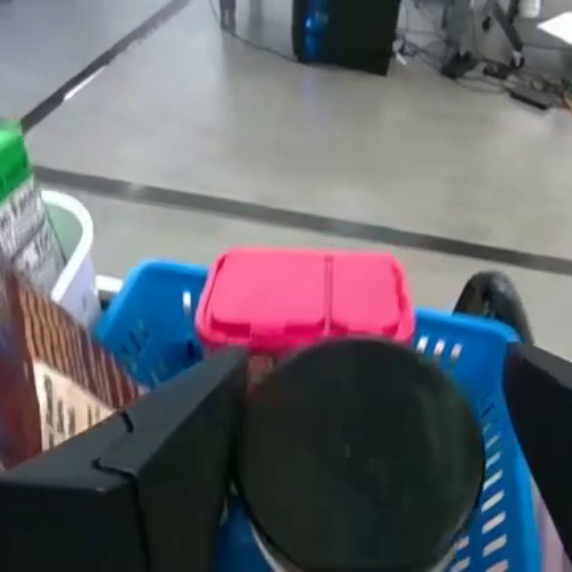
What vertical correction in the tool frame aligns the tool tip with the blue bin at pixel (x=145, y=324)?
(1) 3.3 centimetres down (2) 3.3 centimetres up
1
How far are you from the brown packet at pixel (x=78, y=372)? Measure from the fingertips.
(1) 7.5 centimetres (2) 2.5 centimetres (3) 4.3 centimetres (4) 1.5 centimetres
1
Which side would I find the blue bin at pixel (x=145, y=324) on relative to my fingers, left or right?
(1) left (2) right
1
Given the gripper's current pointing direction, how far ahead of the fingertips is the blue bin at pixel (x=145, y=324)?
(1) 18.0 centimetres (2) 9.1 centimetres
2
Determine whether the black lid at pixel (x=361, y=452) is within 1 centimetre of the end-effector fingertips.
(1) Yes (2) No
2
